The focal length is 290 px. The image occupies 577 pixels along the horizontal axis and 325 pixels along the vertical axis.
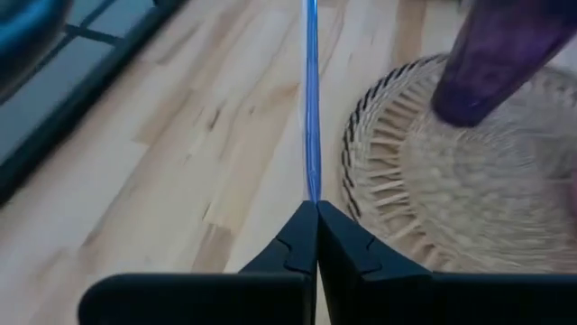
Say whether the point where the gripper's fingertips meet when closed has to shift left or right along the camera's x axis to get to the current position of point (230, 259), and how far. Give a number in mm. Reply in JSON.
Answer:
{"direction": "left", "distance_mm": 65}

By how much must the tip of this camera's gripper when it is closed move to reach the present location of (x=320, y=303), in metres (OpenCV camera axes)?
(0.016, 0.099, 0.139)

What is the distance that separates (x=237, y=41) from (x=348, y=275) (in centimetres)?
41.6

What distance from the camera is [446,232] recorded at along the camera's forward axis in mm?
272

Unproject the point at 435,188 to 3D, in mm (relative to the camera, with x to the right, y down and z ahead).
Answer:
(146, 23, 293)

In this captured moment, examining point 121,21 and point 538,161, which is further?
point 121,21

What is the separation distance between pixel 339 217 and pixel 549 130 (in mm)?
371

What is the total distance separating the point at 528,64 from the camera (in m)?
0.246

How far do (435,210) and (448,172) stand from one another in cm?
4.7

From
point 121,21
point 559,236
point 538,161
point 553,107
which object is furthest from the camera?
point 121,21

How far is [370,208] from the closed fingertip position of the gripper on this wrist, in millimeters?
187

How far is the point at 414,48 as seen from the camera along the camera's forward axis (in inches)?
16.15

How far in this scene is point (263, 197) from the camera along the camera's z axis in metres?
0.296

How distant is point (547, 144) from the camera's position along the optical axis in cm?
31.9

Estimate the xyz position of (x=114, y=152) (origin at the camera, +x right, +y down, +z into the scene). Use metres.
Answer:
(-0.196, -0.015, 0.322)

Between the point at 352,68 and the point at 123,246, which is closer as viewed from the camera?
the point at 123,246

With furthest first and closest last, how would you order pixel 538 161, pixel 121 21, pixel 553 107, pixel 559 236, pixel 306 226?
1. pixel 121 21
2. pixel 553 107
3. pixel 538 161
4. pixel 559 236
5. pixel 306 226

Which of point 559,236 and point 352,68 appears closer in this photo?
point 559,236

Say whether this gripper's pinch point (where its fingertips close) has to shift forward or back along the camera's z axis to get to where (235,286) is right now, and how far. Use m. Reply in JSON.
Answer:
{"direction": "back", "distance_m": 0.075}

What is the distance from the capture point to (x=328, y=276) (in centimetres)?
8.4

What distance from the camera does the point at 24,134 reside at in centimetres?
33.2

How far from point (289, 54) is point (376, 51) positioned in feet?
0.397

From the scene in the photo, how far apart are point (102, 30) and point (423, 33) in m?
0.484

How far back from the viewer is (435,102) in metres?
0.335

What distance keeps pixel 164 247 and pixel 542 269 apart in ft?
1.112

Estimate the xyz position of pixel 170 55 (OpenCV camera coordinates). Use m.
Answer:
(-0.166, -0.152, 0.401)

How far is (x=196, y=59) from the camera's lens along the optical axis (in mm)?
398
